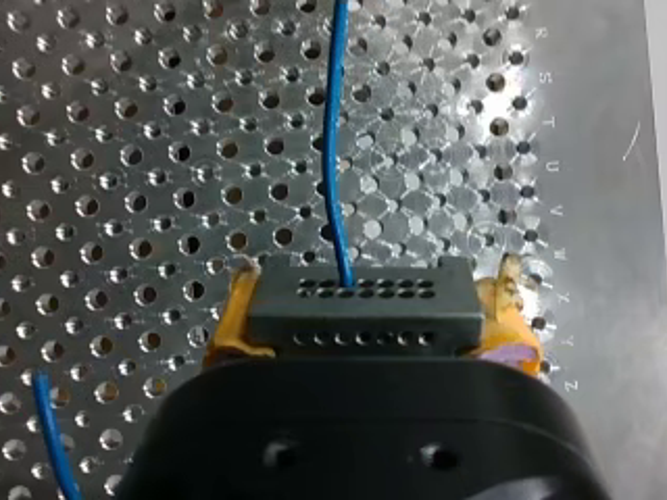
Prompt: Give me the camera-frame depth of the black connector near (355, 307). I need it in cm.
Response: Approximately 11.7 centimeters.

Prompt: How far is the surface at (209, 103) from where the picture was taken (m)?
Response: 0.278 meters.

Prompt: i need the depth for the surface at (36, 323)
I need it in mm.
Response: 274 millimeters or so.

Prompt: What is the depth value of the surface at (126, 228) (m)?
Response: It's about 0.276 meters away.

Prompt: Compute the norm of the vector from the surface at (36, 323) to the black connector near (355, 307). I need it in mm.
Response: The distance is about 205 millimeters.

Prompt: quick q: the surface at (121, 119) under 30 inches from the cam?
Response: Yes.

